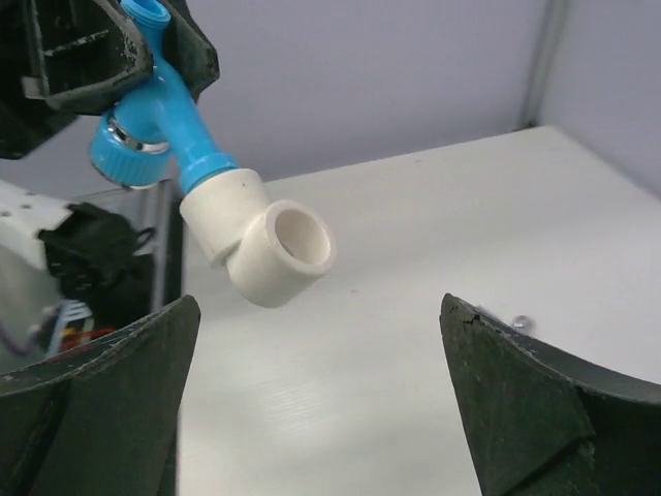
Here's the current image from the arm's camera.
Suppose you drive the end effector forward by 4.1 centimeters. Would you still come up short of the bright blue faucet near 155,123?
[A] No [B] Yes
[B]

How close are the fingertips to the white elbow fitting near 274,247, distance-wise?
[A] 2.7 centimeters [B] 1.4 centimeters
[A]

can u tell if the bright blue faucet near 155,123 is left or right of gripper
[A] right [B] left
[B]

